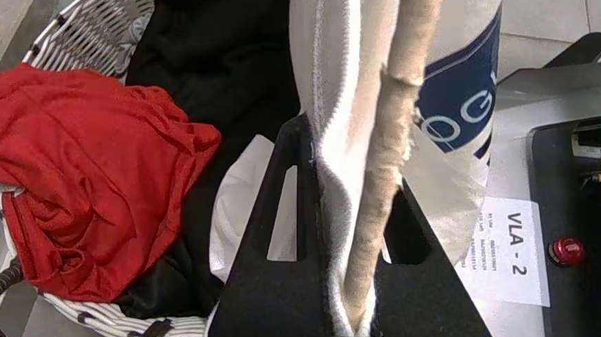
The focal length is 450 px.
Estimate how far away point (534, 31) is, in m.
0.849
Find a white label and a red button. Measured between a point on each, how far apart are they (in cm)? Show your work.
White label: pixel (507, 252), depth ≈ 43.8 cm
Red button: pixel (565, 250), depth ≈ 43.7 cm
Offset across the image ≈ 5.7 cm
Depth offset = 43.8 - 43.7 = 0.1 cm
Total distance = √(offset across the image² + depth offset²) = √(5.7² + 0.1²) = 5.7 cm
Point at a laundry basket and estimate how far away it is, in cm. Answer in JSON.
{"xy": [99, 23], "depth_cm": 47.4}
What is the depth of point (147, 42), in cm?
45.2
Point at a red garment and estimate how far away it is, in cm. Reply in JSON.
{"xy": [79, 168], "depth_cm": 34.3}
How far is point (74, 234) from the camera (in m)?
0.347
